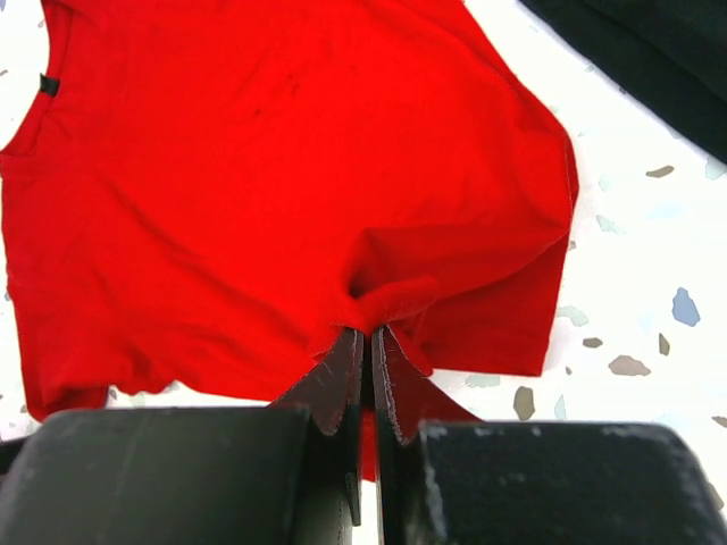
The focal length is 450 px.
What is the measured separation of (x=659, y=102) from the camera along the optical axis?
0.245 metres

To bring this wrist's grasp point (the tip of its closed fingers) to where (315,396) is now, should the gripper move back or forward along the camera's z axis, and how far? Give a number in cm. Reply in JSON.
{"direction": "back", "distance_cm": 6.4}

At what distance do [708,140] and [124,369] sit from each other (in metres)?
0.419

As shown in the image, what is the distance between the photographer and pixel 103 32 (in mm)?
402

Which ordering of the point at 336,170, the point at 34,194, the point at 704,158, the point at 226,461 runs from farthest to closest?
the point at 34,194
the point at 336,170
the point at 704,158
the point at 226,461

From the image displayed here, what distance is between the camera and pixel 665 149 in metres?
0.251

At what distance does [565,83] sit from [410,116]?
9.7cm

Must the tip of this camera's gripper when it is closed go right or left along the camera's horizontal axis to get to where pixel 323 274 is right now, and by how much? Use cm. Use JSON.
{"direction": "left", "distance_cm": 3.3}

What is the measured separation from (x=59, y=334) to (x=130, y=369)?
0.101m

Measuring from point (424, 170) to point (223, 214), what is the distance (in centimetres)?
15.9

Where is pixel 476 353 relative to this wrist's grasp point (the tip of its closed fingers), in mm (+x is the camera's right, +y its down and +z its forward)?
(64, 27, 121)

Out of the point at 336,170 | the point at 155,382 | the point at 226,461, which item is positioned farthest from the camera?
the point at 155,382

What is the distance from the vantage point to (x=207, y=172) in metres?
0.354

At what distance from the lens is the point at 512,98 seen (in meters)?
0.269

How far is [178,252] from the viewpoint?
1.173 feet

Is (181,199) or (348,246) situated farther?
(181,199)

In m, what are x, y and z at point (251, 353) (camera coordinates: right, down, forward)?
(-0.089, 0.055, 0.330)

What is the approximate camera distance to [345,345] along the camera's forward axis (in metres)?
0.119

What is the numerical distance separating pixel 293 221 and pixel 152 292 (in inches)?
5.45

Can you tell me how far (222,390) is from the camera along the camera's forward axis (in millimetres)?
335

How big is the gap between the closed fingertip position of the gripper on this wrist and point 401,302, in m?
0.020

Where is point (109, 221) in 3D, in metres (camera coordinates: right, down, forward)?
(-0.229, -0.050, 0.386)

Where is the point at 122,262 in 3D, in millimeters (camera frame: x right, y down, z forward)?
(-213, -14, 377)

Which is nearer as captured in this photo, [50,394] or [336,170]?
[336,170]

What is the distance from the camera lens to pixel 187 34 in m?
0.370

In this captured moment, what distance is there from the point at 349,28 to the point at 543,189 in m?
0.184

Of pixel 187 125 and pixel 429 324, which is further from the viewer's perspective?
pixel 187 125
